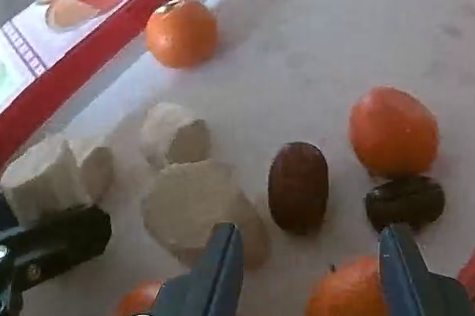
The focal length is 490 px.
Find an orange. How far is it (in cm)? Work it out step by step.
Pixel: (392, 132)
Endpoints: (348, 132), (438, 132)
Span in the image = 438 − 348 = 90 px
Real span ≈ 3.1 cm
Distance = focal length × real span / span in the image = 490 × 3.1 / 90 = 16.9 cm
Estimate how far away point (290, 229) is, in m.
0.166
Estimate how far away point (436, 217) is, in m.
0.157
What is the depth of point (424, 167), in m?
0.163
